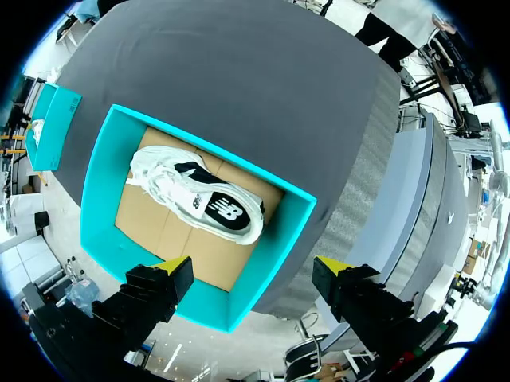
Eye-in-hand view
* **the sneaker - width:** 8.8 centimetres
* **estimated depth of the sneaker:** 24.8 centimetres
